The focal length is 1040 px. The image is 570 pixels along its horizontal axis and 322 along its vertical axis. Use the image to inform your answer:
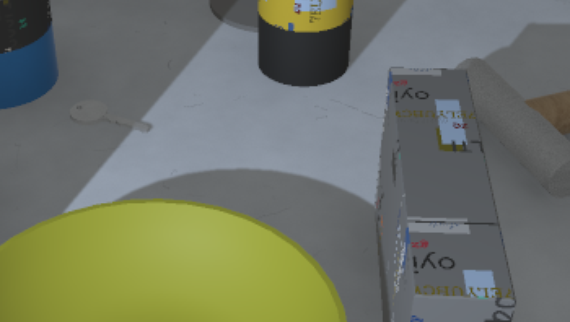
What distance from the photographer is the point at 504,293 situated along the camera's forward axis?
0.396 m

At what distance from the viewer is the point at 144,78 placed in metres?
0.678

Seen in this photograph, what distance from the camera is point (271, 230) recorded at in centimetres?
49.1

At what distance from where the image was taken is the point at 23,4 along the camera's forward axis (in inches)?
24.25

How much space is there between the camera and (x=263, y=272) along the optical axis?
0.493m

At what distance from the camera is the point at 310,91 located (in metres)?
0.669
